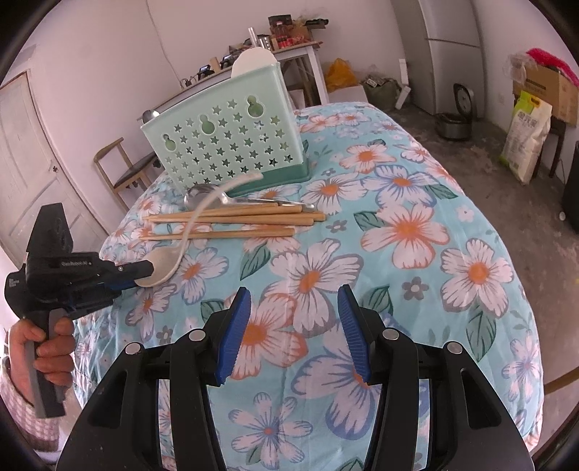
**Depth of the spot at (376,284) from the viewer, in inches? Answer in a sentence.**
From where the picture was taken, the spot at (376,284) is about 5.3 inches away.

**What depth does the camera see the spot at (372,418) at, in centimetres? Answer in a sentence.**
Measured from the camera, the spot at (372,418) is 8.0 centimetres away.

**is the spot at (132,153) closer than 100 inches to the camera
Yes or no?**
Yes

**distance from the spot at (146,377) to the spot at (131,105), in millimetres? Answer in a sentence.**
The spot at (131,105) lies at a distance from the spot at (146,377) of about 2215 millimetres.

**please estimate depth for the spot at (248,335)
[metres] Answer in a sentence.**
Measured from the camera, the spot at (248,335) is 0.132 metres away.

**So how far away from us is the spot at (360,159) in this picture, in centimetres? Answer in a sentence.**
In camera coordinates, the spot at (360,159) has a depth of 23.7 centimetres.

